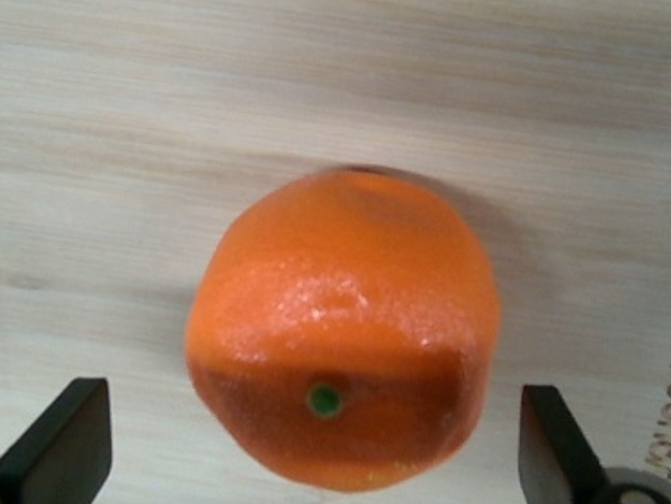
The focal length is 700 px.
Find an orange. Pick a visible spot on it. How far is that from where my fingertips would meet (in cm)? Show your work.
Where the fingertips would meet: pixel (316, 422), depth ≈ 16.4 cm
Orange: pixel (344, 321), depth ≈ 14.5 cm
Ahead = object depth − fingertip depth = 14.5 − 16.4 = -1.9 cm
Right of the fingertips ≈ 0.7 cm
Down from the fingertips ≈ -2.8 cm
Distance = √(ahead² + right² + down²) = √((-1.9)² + 0.7² + (-2.8)²) = 3.5 cm
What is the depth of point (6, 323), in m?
0.213
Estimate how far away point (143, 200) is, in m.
0.197
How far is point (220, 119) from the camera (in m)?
0.188
